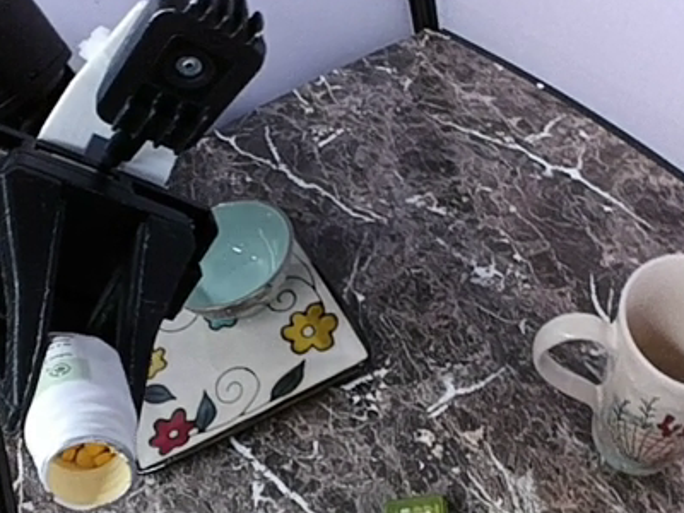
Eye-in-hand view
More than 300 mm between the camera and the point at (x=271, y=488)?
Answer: Yes.
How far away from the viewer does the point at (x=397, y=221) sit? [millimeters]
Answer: 565 mm.
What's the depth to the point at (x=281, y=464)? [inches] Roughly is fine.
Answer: 16 in.
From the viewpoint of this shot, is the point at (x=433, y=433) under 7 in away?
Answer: No.
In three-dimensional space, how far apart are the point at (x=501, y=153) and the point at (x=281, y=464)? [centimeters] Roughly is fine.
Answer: 39 cm.
